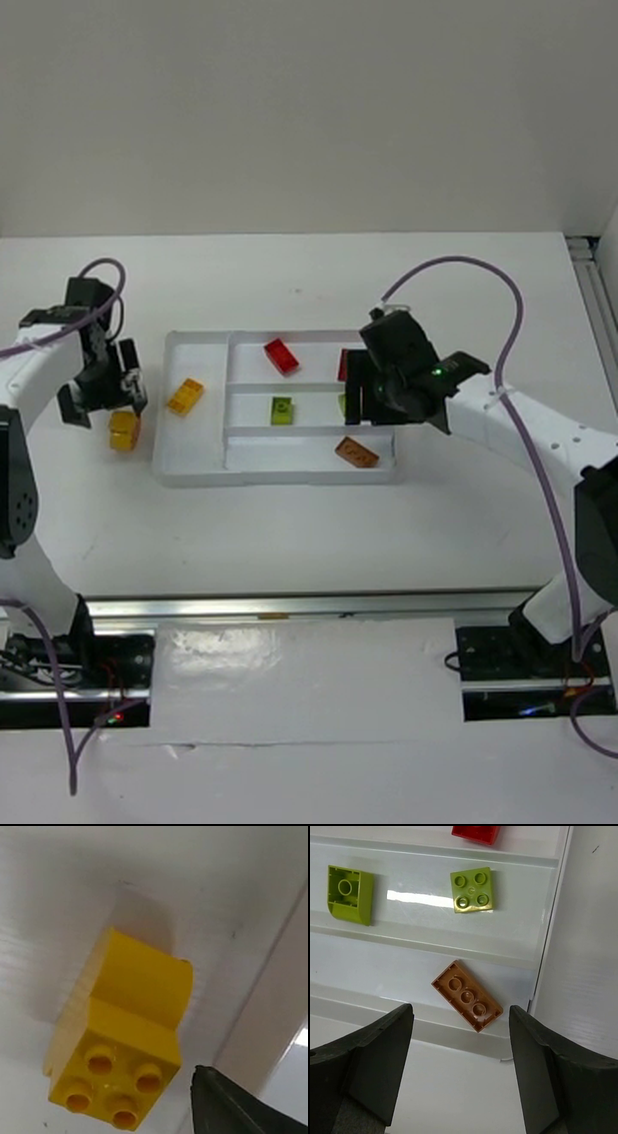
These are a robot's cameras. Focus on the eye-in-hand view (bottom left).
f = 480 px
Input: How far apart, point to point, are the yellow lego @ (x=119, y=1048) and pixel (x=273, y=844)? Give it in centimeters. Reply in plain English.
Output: Straight-line distance, the yellow lego @ (x=119, y=1048) to pixel (x=273, y=844): 8.8 cm.
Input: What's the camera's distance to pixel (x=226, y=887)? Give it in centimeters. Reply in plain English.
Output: From where the picture was taken, pixel (x=226, y=887) is about 17.9 cm away.
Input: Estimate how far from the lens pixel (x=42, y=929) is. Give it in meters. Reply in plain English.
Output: Seen from the camera, pixel (x=42, y=929) lies at a depth of 0.181 m.
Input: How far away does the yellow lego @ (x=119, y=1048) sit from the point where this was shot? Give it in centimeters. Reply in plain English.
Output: Looking through the camera, the yellow lego @ (x=119, y=1048) is about 14.4 cm away.
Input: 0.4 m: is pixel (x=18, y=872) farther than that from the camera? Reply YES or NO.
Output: NO
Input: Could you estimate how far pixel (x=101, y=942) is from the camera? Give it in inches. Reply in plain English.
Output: Along the camera's viewing axis, pixel (x=101, y=942) is 7.0 in out.
